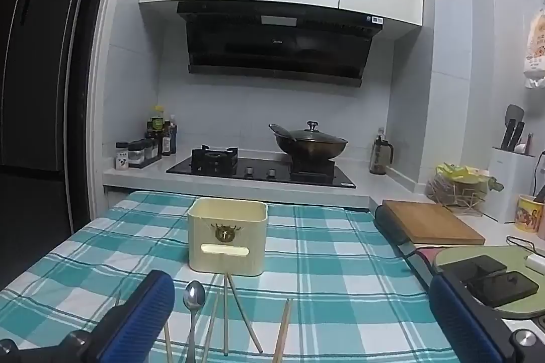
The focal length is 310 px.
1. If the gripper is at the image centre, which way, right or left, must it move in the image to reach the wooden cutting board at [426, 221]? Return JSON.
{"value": "right"}
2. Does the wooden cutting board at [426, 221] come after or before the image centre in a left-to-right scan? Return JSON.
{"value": "after"}
